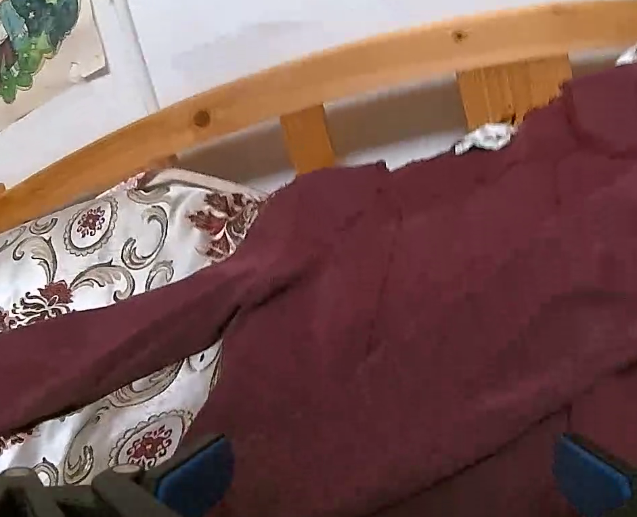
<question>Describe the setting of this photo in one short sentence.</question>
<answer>It looks like a bed or sofa with a wooden frame against a pale wall.</answer>
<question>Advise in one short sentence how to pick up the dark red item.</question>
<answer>Pinch a fold of the fabric gently and lift it slowly so it doesn't snag on anything.</answer>
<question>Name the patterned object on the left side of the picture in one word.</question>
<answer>Pillow</answer>
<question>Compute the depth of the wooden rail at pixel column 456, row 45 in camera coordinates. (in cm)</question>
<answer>44.9 cm</answer>
